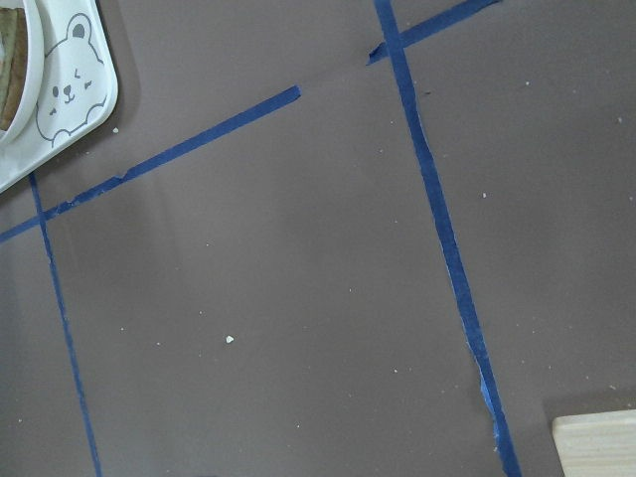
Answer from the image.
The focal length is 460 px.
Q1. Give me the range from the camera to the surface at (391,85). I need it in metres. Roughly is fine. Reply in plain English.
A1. The camera sees the surface at (391,85) at a depth of 0.30m.

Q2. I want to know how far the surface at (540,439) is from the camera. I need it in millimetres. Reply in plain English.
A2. Seen from the camera, the surface at (540,439) lies at a depth of 267mm.

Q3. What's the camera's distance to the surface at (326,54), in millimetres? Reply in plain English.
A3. The range from the camera to the surface at (326,54) is 315mm.

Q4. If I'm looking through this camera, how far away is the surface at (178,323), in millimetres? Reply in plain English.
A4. From the lens, the surface at (178,323) is about 396mm away.

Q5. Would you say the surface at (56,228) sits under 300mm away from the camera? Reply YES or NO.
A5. NO

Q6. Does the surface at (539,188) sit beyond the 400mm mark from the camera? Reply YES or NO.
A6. NO

